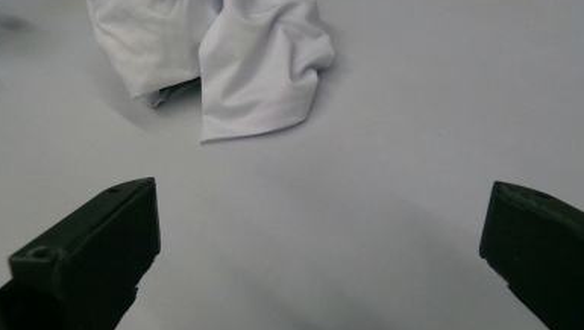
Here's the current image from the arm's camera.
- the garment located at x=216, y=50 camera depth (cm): 21.1
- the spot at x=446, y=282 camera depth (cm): 14.1
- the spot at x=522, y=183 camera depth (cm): 16.8
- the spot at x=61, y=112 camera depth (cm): 25.4
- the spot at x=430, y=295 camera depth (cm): 13.8
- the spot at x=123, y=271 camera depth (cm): 7.1
